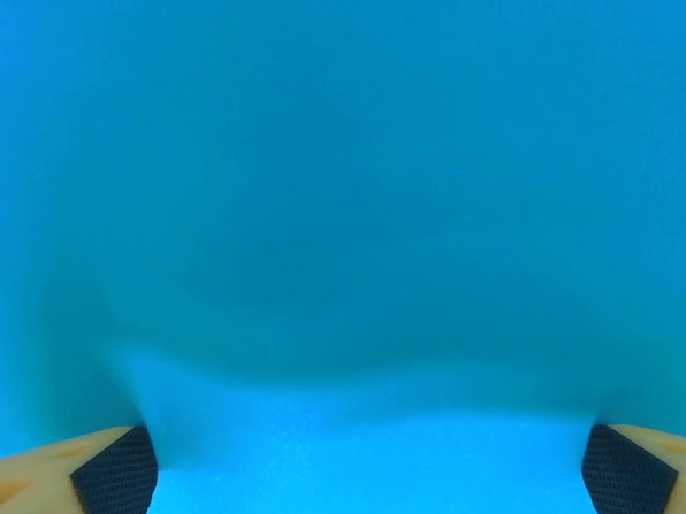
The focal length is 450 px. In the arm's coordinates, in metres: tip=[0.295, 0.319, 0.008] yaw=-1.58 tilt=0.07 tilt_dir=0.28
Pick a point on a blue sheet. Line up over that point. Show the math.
Blue sheet: pixel (368, 230)
Going straight down, the gripper lands at: (370, 448)
Gap right in the image ~ 0.001 m
Gap up in the image ~ 0.047 m
Image right, in the arm's axes = (cos(yaw), sin(yaw)) = (cos(-1.58), sin(-1.58)) = (-0.009, -1.000)
Image up, in the arm's axes = (-sin(yaw), cos(yaw)) = (1.000, -0.009)
Move = gap right * image right + gap up * image up = 0.001 * (-0.009, -1.000) + 0.047 * (1.000, -0.009) = (0.047, -0.001) m
New position = tip + move = (0.295, 0.319) + (0.047, -0.001) = (0.342, 0.318) m
Length of the move = sqrt(0.047**2 + (-0.001)**2) = 0.047 m
Lined up already (within 0.02 m)? 0.047 >= 0.02, so no
